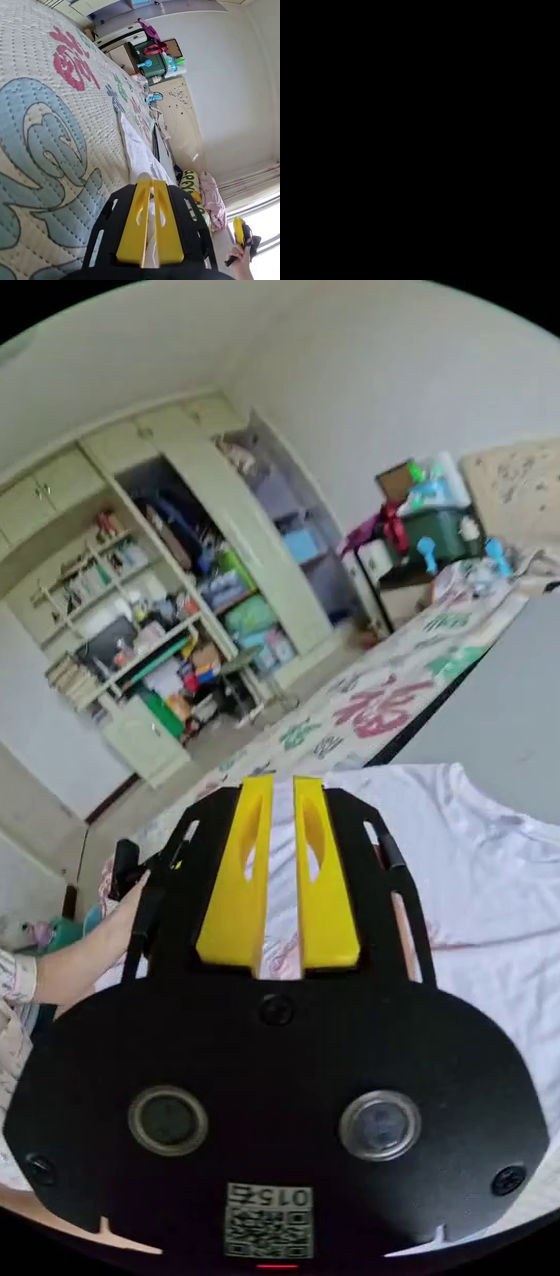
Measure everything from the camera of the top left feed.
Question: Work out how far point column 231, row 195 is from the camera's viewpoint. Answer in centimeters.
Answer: It's about 238.9 cm away.

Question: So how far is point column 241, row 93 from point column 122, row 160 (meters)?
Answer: 3.522 m

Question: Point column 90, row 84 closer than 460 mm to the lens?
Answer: Yes

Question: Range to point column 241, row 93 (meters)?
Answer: Estimated at 2.543 m.

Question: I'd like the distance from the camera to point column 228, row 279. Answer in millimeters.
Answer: Maybe 26 mm.

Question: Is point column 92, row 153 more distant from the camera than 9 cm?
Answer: Yes

